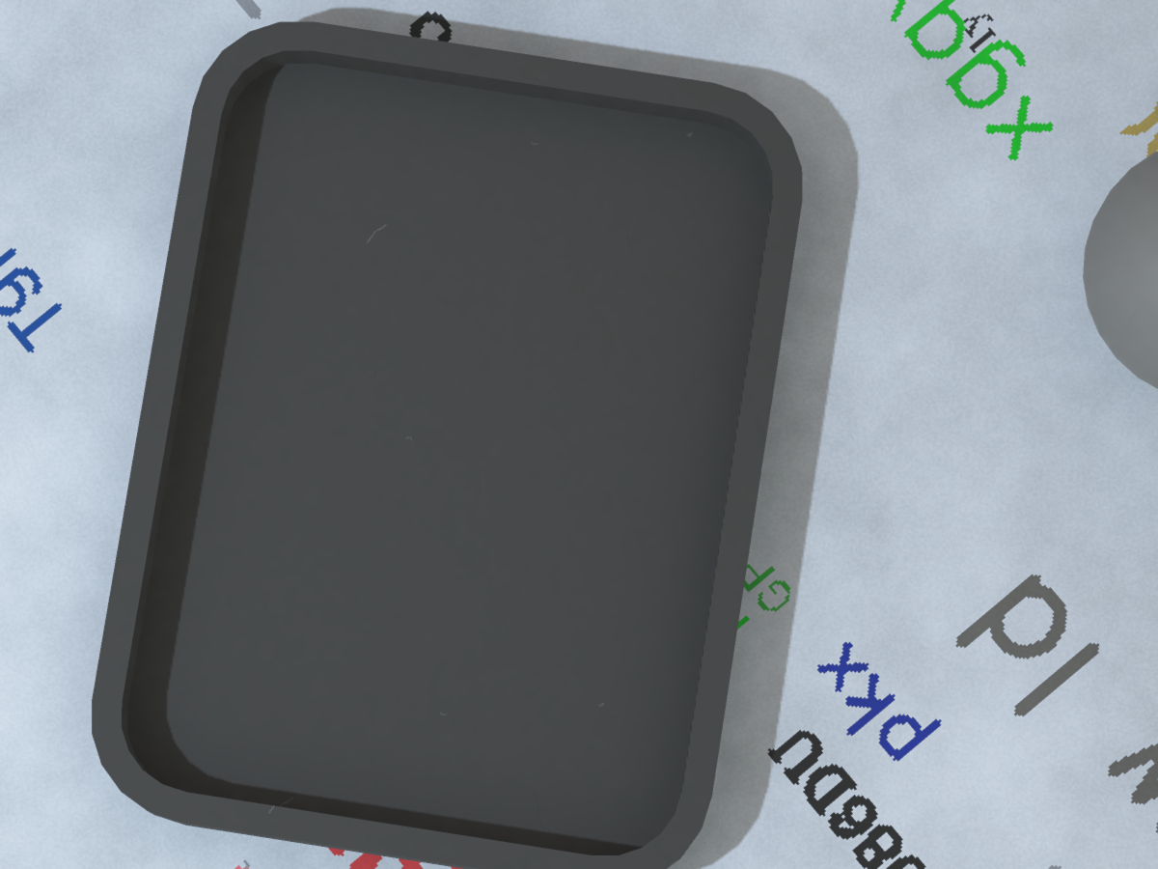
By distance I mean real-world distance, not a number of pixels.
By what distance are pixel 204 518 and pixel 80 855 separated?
9.1 centimetres

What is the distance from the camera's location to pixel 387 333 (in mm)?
1177

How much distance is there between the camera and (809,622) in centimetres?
117.0

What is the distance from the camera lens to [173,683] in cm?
116.5

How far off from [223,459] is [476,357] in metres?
0.070

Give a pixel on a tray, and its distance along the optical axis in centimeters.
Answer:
[448,453], 117.3 centimeters

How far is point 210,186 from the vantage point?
1.171 meters

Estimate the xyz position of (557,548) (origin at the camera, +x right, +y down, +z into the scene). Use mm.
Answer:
(-6, 29, 1170)

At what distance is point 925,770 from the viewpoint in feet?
3.823

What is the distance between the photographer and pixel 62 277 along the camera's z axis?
1.182 metres

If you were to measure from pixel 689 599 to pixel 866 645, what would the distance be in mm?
47

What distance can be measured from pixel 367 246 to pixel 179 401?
0.206 ft

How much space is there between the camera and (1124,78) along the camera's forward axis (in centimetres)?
118.9

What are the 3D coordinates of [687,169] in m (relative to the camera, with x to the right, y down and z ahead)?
(0.028, -0.069, 1.183)

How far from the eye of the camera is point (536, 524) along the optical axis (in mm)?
1171
